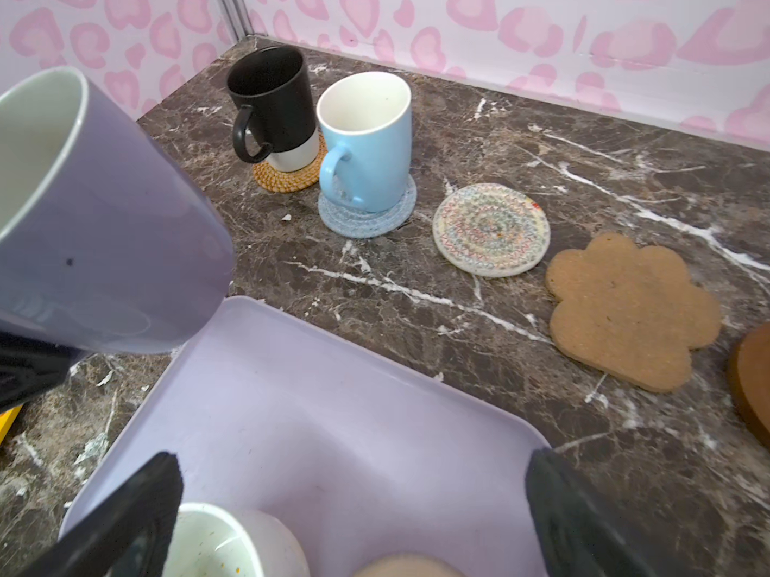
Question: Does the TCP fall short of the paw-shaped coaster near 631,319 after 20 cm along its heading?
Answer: nope

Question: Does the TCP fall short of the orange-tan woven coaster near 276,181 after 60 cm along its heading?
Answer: nope

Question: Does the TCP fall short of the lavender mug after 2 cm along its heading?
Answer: yep

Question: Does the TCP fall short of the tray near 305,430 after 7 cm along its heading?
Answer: yep

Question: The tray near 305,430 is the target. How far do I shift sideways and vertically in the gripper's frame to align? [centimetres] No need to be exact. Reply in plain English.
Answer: To line the gripper up with the tray near 305,430 in its own frame, it should move 3 cm left and 15 cm down.

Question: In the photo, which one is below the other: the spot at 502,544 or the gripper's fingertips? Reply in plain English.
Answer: The spot at 502,544 appears below the gripper's fingertips in the photo.

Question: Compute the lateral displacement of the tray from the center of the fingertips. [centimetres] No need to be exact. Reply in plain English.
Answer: Measured sideways from the fingers, the position of the tray is 3 cm left.

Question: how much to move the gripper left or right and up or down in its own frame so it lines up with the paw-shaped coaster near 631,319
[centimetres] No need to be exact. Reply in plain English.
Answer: The alignment correction needed for the paw-shaped coaster near 631,319 in the gripper's frame is 22 cm right and 8 cm down.

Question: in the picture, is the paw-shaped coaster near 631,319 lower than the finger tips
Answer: Nope.

